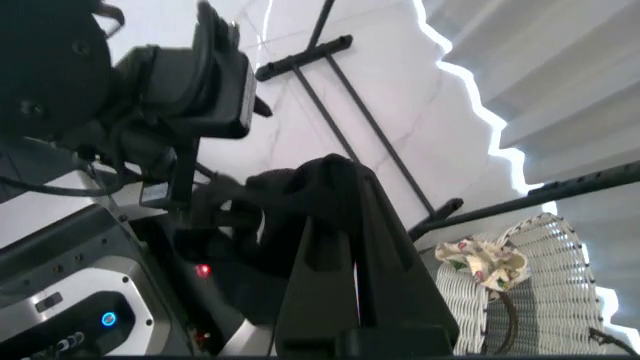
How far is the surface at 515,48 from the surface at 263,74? The distance is about 90.6 cm.
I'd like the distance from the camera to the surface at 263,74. Roughly 106.2 cm.
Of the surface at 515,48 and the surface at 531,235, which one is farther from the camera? The surface at 515,48 is deeper.
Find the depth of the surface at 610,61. 95.7 cm from the camera.
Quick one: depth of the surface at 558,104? Looks like 110.7 cm.
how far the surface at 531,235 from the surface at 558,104 About 60.0 cm apart.
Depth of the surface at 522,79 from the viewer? The camera is 116.7 cm from the surface at 522,79.
